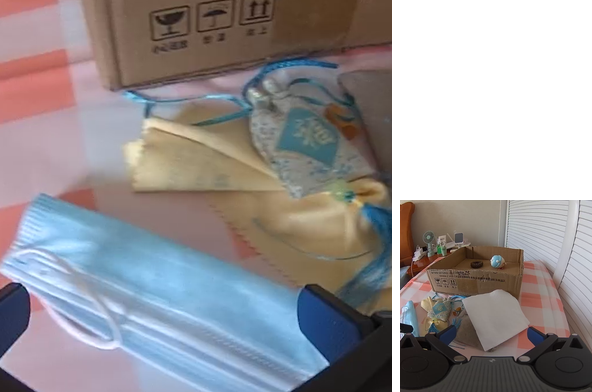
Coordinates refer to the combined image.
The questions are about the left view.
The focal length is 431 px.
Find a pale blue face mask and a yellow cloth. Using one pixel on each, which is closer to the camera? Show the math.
Pale blue face mask: at (164, 295), depth ≈ 16.8 cm
Yellow cloth: at (209, 168), depth ≈ 20.3 cm
Depths: 16.8 < 20.3
Closer to the camera: pale blue face mask
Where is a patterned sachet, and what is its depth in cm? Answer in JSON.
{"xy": [307, 145], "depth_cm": 18.6}
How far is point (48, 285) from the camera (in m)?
0.175
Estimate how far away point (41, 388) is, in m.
0.158
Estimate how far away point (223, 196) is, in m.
0.204
